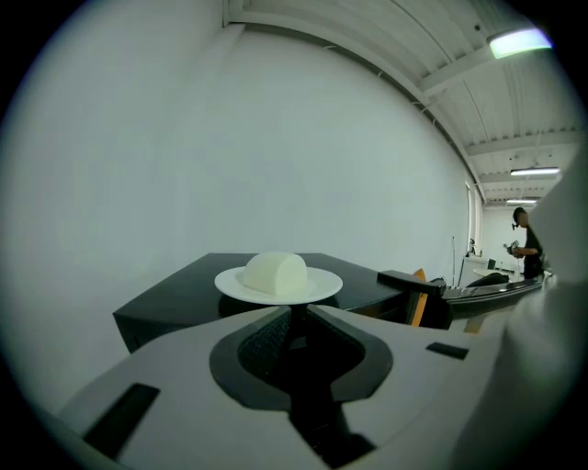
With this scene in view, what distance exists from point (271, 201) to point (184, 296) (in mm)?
501

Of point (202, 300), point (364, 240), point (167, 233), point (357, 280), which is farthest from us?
point (364, 240)

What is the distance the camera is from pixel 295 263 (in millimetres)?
153

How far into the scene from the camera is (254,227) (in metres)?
0.572

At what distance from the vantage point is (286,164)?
0.581m

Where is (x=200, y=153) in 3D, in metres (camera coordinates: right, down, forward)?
(-0.419, -0.366, 0.490)

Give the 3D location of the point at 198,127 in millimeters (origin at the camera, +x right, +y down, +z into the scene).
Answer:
(-453, -514, 471)

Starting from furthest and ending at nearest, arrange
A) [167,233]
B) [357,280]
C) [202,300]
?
[167,233] > [357,280] > [202,300]

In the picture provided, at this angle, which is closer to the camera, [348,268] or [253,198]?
[348,268]

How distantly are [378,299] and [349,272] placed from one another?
85mm

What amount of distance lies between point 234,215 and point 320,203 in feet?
1.269

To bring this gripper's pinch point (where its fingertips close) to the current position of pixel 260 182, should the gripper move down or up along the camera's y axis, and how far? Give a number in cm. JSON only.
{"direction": "up", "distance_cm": 28.5}

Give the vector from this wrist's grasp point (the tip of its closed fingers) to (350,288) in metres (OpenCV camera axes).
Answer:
(0.061, 0.013, 0.051)

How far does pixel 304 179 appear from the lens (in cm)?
60.7

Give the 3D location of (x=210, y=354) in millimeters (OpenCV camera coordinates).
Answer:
(-36, 51, 43)

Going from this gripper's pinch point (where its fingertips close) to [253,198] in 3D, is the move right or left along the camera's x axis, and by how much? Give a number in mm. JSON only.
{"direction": "left", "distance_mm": 187}

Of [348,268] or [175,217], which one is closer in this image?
[348,268]

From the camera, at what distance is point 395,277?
17.2 centimetres

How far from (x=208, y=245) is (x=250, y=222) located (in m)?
0.204

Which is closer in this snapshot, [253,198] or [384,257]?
[253,198]

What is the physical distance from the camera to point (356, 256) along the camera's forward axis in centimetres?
71.6

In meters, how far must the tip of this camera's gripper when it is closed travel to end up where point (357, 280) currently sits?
0.113

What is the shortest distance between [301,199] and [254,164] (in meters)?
0.262

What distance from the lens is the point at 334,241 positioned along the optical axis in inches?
26.55

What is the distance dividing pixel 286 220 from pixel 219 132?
52.1cm

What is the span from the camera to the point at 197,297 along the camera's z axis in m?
0.132

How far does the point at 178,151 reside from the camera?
17.81 inches
